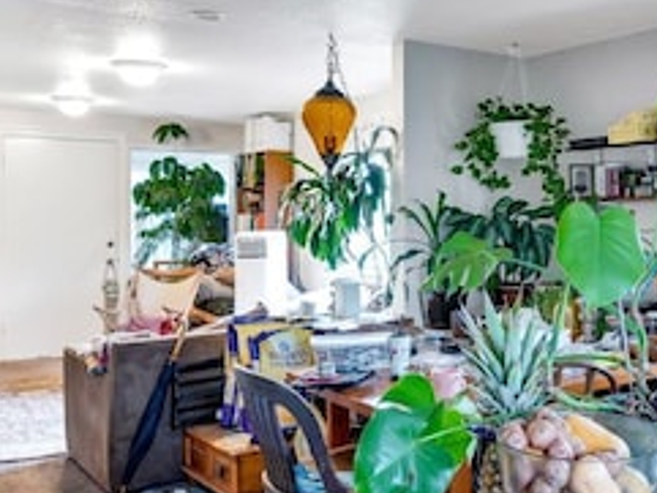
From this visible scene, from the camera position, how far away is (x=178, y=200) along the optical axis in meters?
8.24

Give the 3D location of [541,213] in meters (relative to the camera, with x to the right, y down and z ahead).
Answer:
(1.15, -0.17, 4.10)

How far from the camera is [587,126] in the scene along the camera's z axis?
4162 millimetres

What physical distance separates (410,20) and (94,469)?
2.75 m

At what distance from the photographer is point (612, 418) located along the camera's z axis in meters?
1.24

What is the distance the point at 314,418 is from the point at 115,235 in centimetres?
617

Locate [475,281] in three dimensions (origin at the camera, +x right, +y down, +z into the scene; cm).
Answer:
(35, 8, 180)

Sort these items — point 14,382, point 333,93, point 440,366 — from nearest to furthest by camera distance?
1. point 440,366
2. point 333,93
3. point 14,382

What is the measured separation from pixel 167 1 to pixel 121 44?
3.62ft

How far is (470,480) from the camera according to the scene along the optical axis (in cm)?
206

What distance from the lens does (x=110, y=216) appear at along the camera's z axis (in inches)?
324

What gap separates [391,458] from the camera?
3.60ft

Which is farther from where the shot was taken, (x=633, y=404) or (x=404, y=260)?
(x=404, y=260)

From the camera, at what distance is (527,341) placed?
47.8 inches

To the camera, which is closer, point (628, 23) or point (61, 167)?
point (628, 23)

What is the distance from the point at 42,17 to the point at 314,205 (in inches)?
62.0

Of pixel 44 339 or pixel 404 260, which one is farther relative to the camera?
pixel 44 339

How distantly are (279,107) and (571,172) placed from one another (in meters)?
3.61

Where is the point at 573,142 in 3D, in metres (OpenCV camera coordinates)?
(1.34, -0.56, 4.07)

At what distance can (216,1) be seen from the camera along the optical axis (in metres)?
3.66

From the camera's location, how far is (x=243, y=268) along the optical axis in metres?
6.54

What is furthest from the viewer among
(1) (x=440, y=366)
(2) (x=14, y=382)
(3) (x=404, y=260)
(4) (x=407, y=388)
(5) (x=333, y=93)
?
(2) (x=14, y=382)

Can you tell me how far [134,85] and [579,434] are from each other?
5.49 metres
